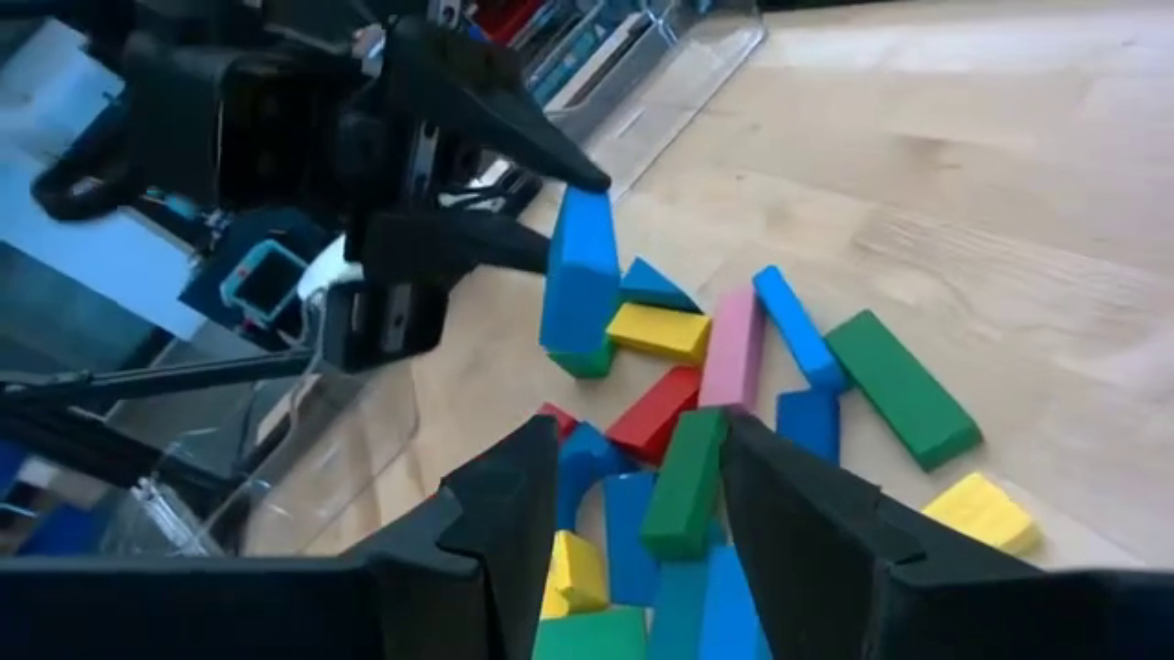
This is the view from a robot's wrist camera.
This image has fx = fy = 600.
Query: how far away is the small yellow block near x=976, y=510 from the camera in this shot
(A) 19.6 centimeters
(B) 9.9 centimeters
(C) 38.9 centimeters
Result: A
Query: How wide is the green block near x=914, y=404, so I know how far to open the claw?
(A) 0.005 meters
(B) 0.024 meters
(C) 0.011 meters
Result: B
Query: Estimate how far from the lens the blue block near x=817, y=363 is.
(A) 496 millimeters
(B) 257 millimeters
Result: B
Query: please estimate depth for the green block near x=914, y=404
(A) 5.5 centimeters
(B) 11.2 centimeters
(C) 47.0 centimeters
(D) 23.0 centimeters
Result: D
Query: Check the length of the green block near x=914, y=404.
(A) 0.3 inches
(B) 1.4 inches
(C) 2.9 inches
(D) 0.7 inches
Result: C
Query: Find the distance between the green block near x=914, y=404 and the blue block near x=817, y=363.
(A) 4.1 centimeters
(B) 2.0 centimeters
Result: A
